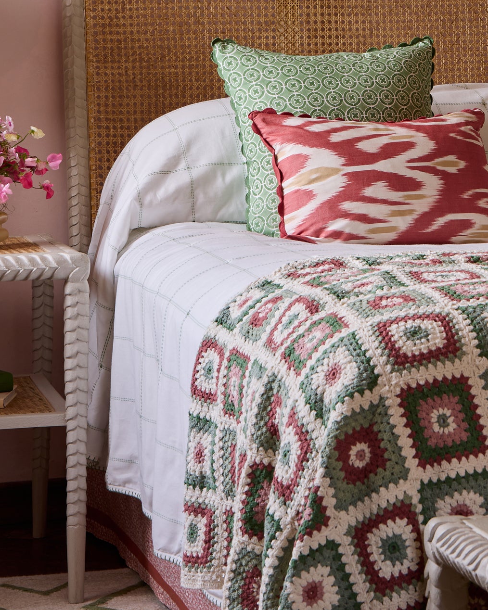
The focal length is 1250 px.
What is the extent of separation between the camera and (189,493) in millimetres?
1904

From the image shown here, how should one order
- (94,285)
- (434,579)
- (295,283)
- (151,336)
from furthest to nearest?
1. (94,285)
2. (151,336)
3. (295,283)
4. (434,579)

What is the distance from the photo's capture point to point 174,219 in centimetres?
272

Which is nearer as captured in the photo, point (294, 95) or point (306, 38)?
point (294, 95)

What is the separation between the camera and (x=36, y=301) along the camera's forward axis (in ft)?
9.46

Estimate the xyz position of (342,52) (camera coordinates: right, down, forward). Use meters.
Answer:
(0.24, -0.60, 3.00)

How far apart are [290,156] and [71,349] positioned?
22.8 inches

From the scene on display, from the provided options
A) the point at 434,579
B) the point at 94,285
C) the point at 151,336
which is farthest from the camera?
the point at 94,285

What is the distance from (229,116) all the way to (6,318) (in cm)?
77

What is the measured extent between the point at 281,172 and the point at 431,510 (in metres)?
1.17

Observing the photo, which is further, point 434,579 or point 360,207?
point 360,207

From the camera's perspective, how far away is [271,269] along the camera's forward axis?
203cm

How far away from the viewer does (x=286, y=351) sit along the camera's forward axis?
5.39 feet

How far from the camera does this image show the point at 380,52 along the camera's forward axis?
276cm

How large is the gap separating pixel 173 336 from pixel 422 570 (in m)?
0.82

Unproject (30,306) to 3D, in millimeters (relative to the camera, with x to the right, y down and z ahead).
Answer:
(-531, 4, 3094)

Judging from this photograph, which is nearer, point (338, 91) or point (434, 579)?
point (434, 579)

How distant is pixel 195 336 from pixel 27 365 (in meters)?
1.16

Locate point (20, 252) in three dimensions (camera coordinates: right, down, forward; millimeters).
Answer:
(-452, -105, 2524)

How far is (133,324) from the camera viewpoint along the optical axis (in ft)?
8.04

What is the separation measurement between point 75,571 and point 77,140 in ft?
3.54

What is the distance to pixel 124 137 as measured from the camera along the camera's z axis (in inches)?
120

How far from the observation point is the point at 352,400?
1457mm
